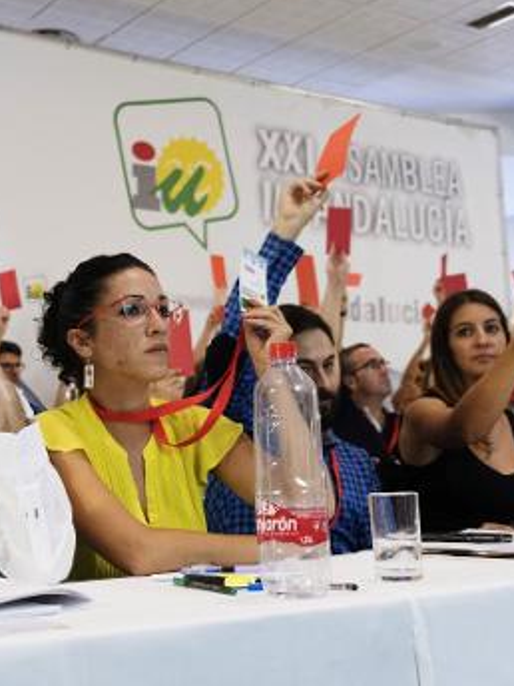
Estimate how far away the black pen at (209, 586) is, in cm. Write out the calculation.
Edges: (174, 582), (236, 590)
Real size across the line of sight ≈ 7.3 cm
Size in pixels = √((236 - 174)² + (590 - 582)²) = 63 px
Focal length ≈ 1070 px
Depth = focal length · real size / size in pixels = 1070 · 7.3 / 63 = 124.0 cm
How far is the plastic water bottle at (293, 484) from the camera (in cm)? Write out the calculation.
Edges: (290, 340), (296, 597)
Real size across the line of sight ≈ 35.1 cm
Size in pixels = √((296 - 290)² + (597 - 340)²) = 257 px
Depth = focal length · real size / size in pixels = 1070 · 35.1 / 257 = 146.1 cm
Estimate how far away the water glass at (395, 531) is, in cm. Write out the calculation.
Edges: (392, 492), (400, 581)
Real size across the line of sight ≈ 11.1 cm
Size in pixels = √((400 - 392)² + (581 - 492)²) = 89 px
Depth = focal length · real size / size in pixels = 1070 · 11.1 / 89 = 133.4 cm
